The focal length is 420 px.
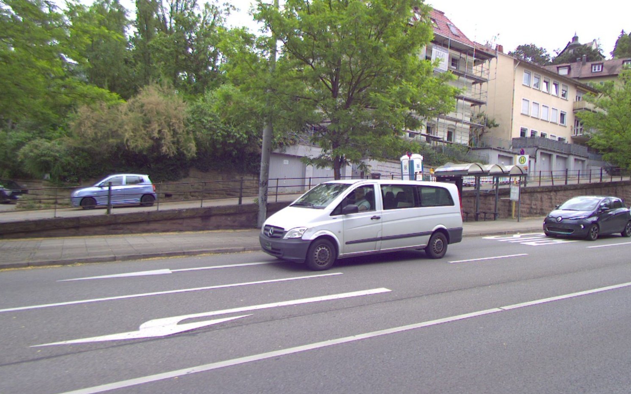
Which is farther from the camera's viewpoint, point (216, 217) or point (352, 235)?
point (216, 217)

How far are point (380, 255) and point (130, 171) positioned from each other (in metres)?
16.7

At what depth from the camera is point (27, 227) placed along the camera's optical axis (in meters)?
12.3

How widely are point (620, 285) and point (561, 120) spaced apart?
4723 cm

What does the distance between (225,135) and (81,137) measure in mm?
6714

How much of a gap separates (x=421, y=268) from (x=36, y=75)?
10.8m

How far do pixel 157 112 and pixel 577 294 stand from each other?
67.1 ft

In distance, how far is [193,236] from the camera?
1230 centimetres

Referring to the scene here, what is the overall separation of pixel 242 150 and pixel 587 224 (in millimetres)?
17224

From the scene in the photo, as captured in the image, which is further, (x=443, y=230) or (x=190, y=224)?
(x=190, y=224)

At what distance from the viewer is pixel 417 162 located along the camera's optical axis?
28344 millimetres

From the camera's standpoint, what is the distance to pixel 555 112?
46.8 metres

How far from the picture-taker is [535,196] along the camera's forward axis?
25.0 m

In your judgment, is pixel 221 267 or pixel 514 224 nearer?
pixel 221 267

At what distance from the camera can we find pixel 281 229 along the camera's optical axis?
9.16 metres

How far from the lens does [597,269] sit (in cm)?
875

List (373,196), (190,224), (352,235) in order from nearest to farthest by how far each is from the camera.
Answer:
1. (352,235)
2. (373,196)
3. (190,224)

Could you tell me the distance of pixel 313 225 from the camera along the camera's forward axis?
8711 mm

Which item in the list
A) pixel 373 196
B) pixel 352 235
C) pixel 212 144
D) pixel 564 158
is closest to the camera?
pixel 352 235

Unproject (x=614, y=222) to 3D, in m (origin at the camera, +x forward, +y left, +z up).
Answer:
(15.79, -11.39, -0.93)

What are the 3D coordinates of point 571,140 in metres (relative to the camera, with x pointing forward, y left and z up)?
(48.72, -30.07, 6.39)

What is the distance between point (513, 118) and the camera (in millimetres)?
42832

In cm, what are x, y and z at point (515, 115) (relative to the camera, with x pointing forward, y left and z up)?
(4305, -2073, 815)
